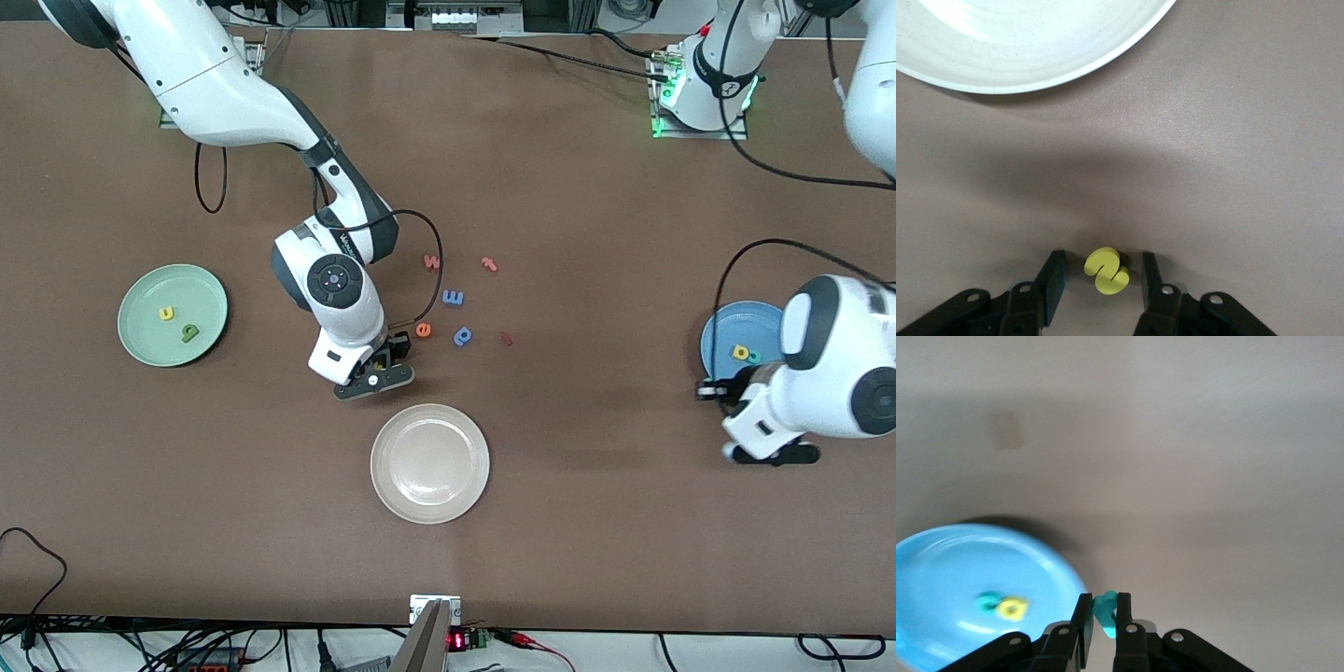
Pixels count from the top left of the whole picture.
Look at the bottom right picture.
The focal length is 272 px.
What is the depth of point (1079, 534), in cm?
25.9
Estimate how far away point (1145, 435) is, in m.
0.229
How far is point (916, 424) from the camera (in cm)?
21.4
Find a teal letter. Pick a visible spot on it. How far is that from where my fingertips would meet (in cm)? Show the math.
Where the fingertips would meet: at (1105, 609), depth ~ 16.4 cm
Teal letter: at (1104, 614), depth ~ 14.6 cm
Forward = object depth - fingertip depth = 14.6 - 16.4 = -1.8 cm
Right of the fingertips ~ 0.1 cm
Down from the fingertips ~ -0.5 cm
Total distance = sqrt(forward**2 + right**2 + down**2) = sqrt((-1.8)**2 + 0.1**2 + (-0.5)**2) = 1.9 cm
